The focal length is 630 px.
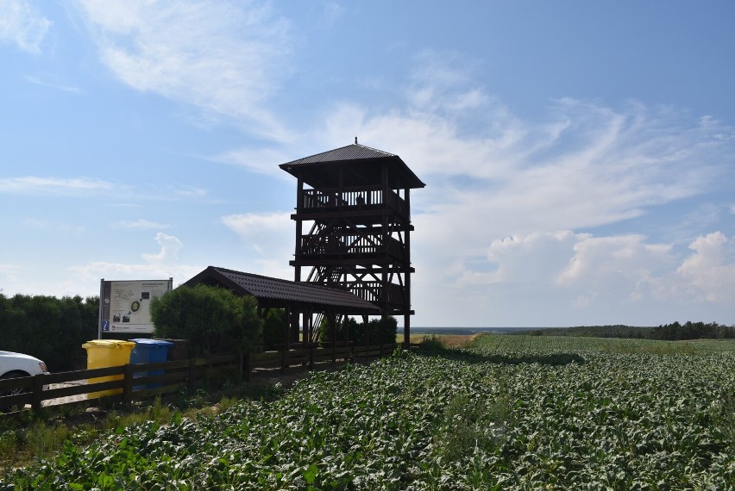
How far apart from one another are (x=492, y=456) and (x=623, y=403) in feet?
14.8

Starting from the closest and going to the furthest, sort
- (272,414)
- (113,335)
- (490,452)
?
1. (490,452)
2. (272,414)
3. (113,335)

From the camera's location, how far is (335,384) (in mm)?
14992

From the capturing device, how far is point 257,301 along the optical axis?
57.3 ft

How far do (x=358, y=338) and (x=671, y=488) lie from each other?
22.1 m

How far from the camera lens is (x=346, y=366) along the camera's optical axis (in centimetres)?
1911

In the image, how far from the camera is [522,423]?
9.97 m

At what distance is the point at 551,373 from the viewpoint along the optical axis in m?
17.8

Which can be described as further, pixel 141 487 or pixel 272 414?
pixel 272 414

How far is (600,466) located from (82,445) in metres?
7.44

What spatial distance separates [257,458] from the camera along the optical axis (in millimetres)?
8391

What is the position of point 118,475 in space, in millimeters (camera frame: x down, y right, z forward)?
(2679, -2900, 7320)

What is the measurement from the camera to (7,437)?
910 centimetres

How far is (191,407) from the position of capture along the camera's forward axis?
1244 centimetres

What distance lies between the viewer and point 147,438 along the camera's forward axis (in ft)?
29.8

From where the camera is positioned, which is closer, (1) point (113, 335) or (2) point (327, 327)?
(1) point (113, 335)

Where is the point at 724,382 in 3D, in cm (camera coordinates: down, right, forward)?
(357, 931, 1639)

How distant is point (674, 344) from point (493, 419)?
46476 mm

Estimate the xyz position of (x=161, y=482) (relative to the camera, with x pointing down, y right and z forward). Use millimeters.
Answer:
(2743, -2374, 7250)

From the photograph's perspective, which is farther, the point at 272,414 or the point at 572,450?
the point at 272,414

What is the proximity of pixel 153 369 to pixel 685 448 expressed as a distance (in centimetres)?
1011

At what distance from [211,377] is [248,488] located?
8234mm

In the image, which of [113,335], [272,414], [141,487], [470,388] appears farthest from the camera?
[113,335]
